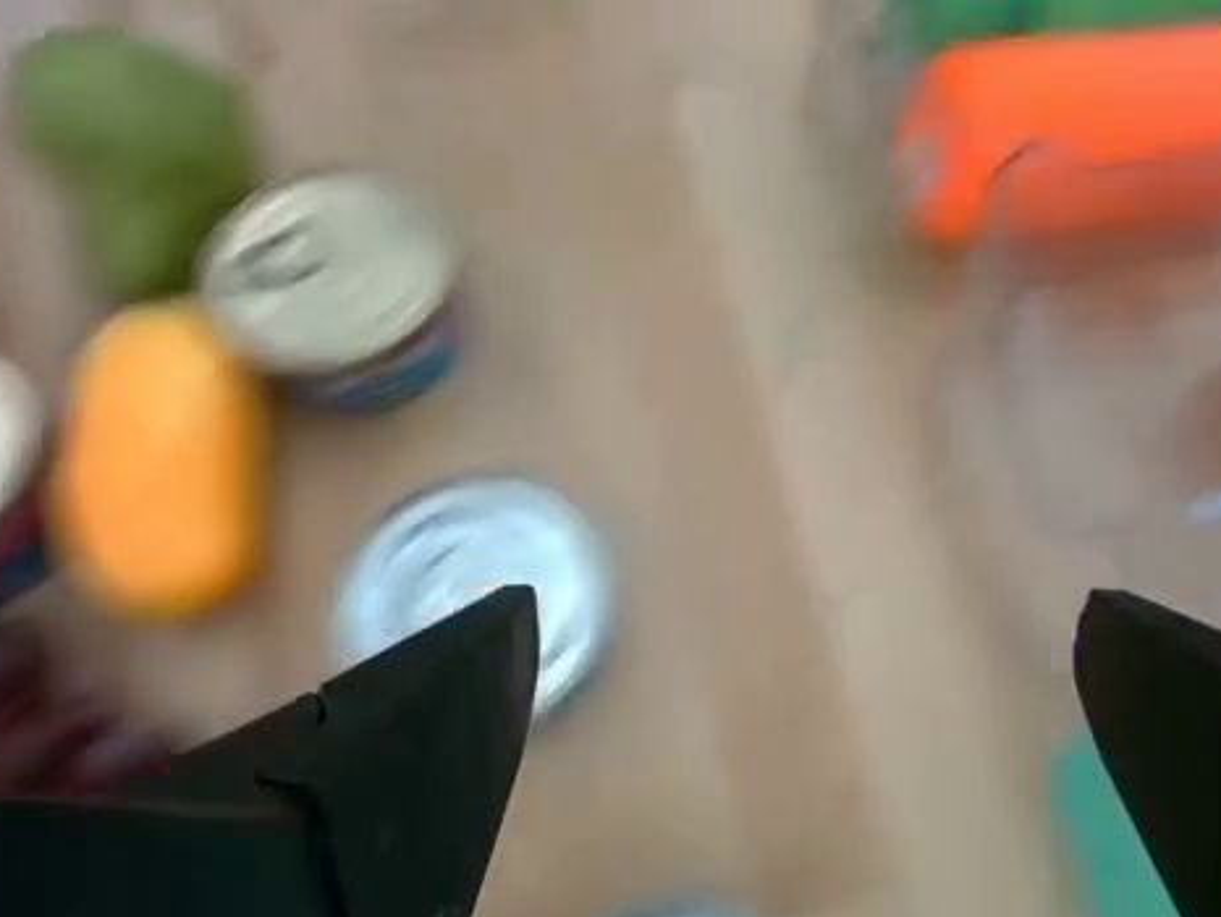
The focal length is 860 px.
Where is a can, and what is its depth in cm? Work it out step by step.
Pixel: (328, 265)
Opposite edges: (203, 290), (454, 290)
Span in the image = 454 − 203 = 251 px
Physical span ≈ 8.2 cm
Distance = focal length × physical span ÷ span in the image = 860 × 8.2 ÷ 251 = 28.1 cm
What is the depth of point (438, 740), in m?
0.078
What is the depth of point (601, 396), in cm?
33.4
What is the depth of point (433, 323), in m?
0.301
